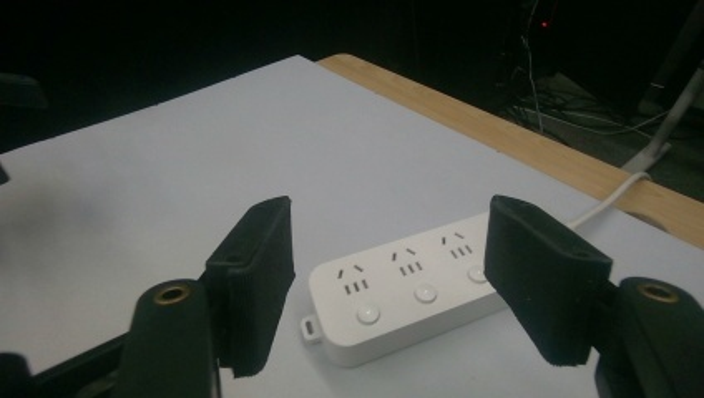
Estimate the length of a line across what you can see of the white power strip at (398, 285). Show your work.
Actual size ≈ 7.2 cm
Opposite edges: (385, 244), (416, 342)
Size in pixels = √((416 − 385)² + (342 − 244)²) = 103 px
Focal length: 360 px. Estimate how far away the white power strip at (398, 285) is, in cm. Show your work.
Depth = focal length × actual size / size in pixels = 360 × 7.2 / 103 = 25.2 cm
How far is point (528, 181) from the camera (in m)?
0.373
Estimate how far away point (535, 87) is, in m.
2.065
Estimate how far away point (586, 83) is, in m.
1.710
